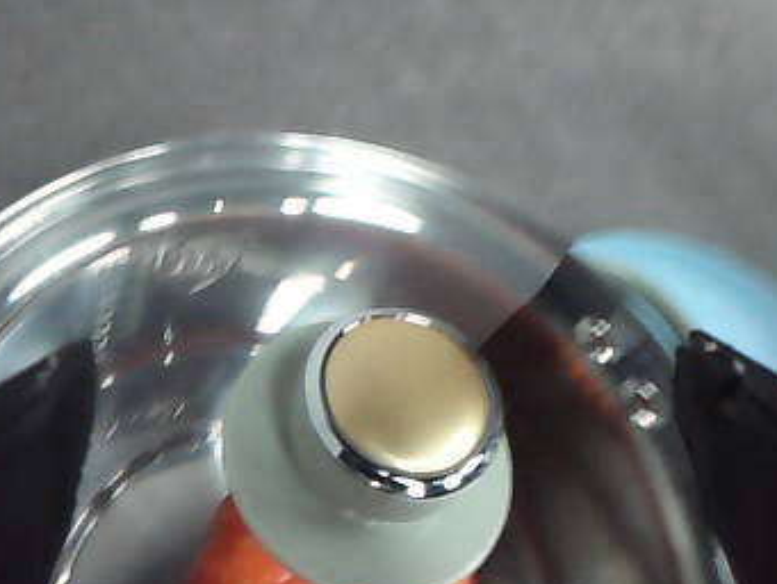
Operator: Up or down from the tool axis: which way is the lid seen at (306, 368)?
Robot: down
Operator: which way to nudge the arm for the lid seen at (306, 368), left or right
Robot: left
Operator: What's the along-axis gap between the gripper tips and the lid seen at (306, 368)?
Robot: 0.081 metres
